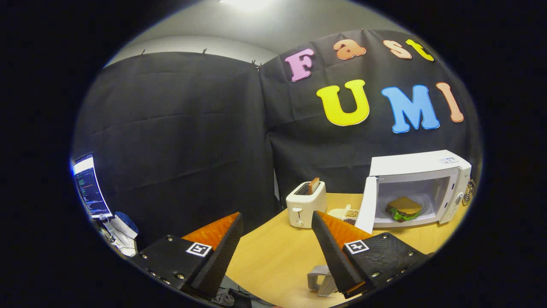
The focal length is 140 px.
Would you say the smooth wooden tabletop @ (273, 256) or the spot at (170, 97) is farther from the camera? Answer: The spot at (170, 97)
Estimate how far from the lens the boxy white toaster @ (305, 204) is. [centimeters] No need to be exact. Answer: 47 cm
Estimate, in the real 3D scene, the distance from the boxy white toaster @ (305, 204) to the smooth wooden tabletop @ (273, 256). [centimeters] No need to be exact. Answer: 24 cm
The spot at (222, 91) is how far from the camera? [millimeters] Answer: 804 mm
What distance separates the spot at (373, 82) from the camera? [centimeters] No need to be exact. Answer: 56 cm
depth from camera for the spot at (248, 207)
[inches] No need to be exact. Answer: 35 in
